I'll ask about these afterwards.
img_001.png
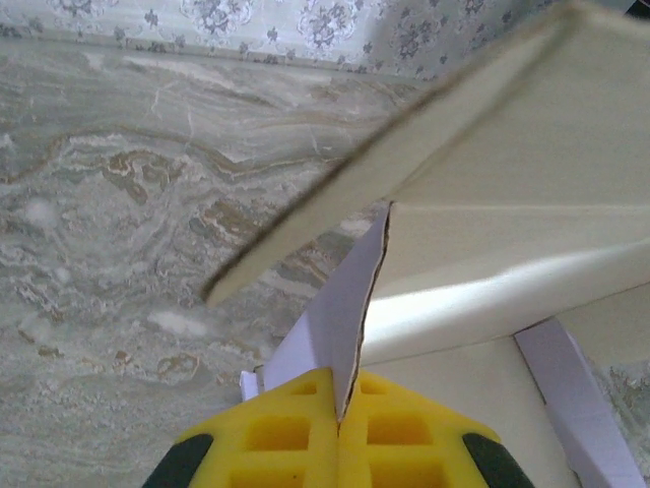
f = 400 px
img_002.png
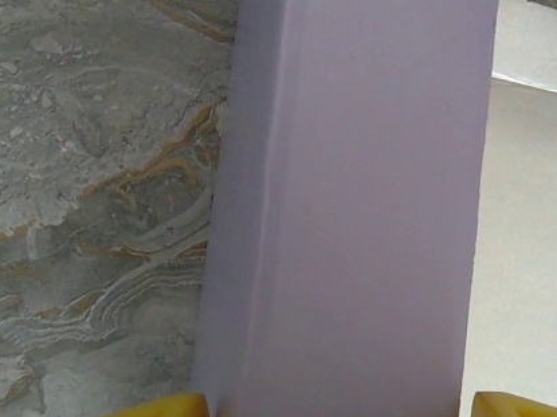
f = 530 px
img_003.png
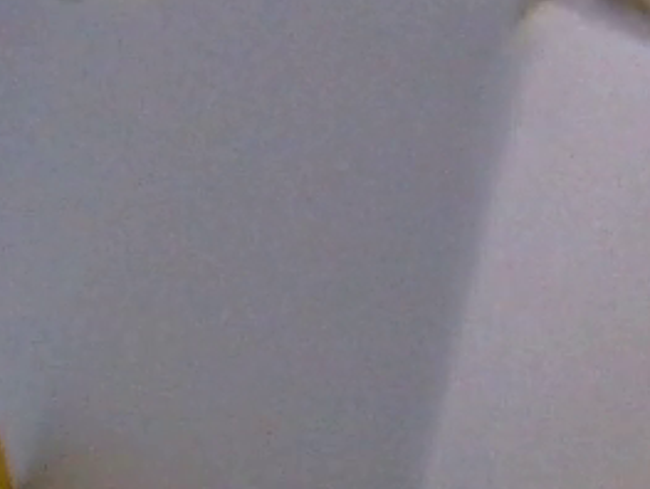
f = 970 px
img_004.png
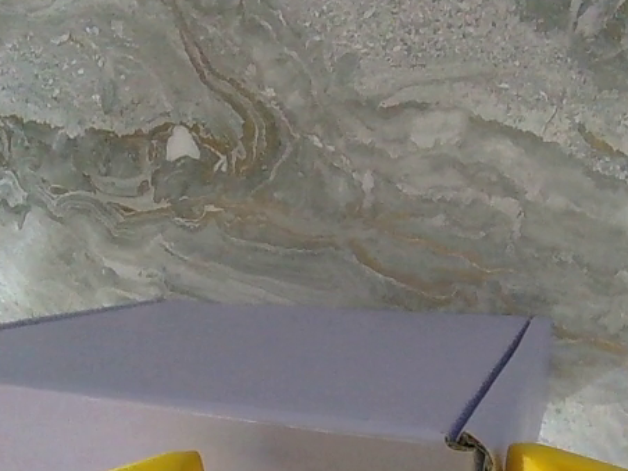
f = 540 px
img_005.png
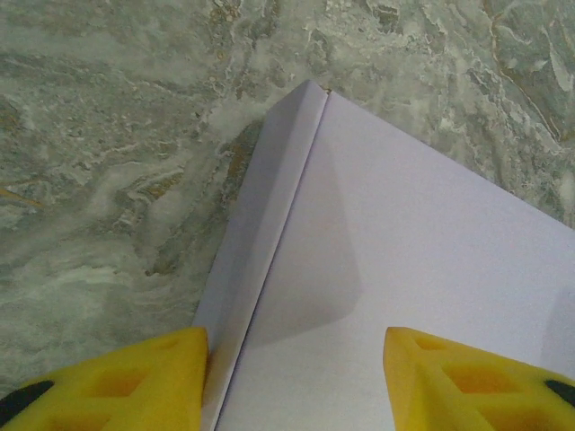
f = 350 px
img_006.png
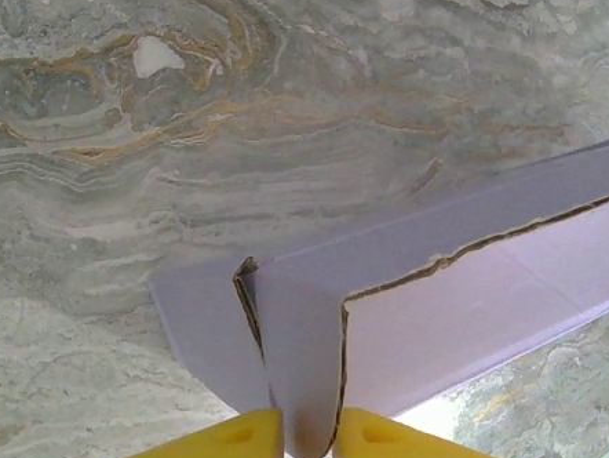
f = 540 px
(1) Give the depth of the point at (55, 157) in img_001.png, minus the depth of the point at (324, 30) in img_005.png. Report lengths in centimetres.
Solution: 12.1 centimeters
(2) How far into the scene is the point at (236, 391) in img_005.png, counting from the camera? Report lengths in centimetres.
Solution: roughly 8.9 centimeters
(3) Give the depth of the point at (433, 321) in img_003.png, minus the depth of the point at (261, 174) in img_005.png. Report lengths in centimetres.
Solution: -5.3 centimeters
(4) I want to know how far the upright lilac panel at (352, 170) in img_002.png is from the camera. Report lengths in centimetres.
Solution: roughly 7.8 centimeters
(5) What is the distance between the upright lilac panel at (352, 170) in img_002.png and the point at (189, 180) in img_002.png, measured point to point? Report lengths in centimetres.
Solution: roughly 14.7 centimeters
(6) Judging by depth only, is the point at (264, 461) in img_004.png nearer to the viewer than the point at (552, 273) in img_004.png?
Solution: yes
